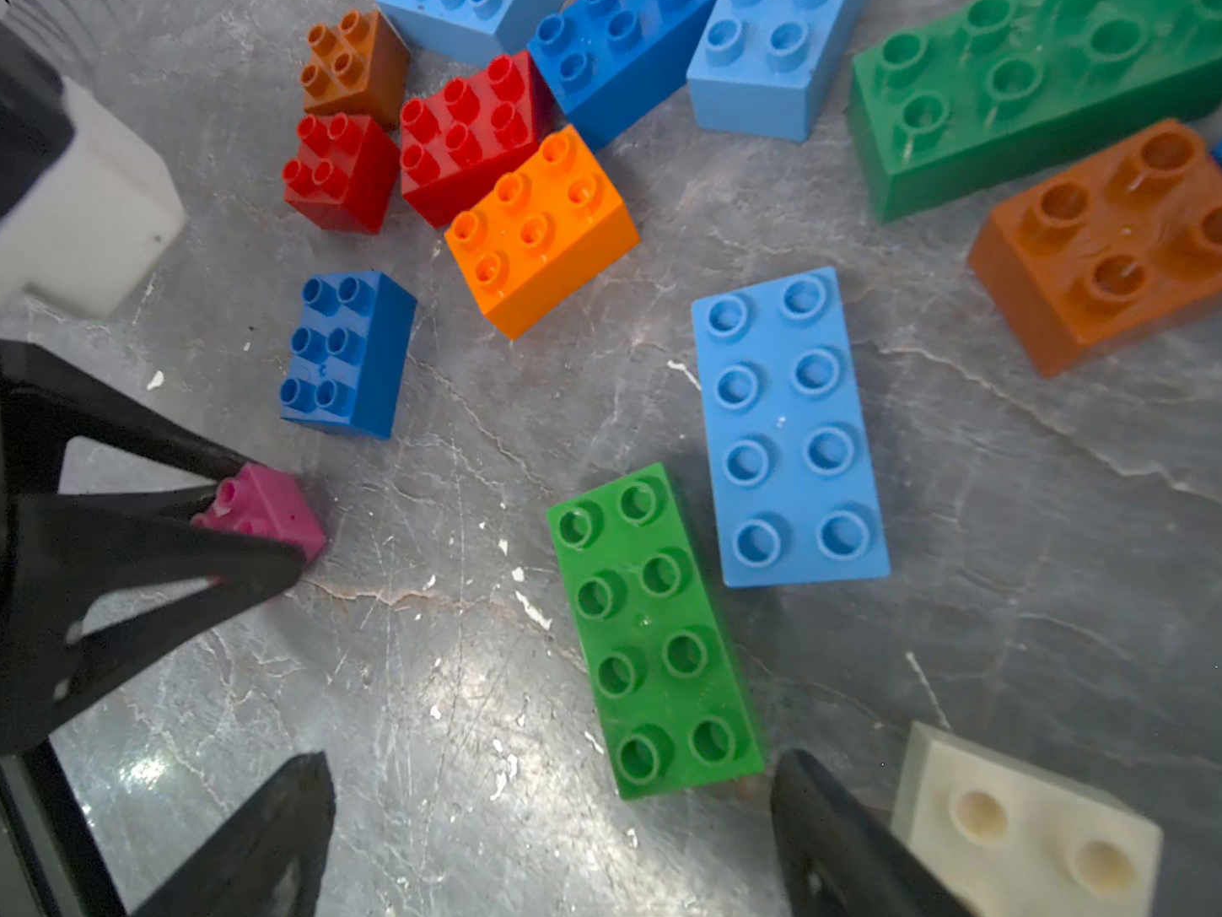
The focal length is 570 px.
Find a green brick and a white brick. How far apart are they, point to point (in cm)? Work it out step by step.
Green brick: at (654, 634), depth ≈ 12.7 cm
White brick: at (1025, 837), depth ≈ 9.4 cm
Offset in the image plane ≈ 6.0 cm
Depth offset = 12.7 − 9.4 = 3.3 cm
Straight-line distance = √(offset in the image plane² + depth offset²) = √(6.0² + 3.3²) = 6.8 cm
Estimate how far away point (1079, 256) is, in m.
0.107
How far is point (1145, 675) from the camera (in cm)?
10.7
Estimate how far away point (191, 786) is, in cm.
19.8
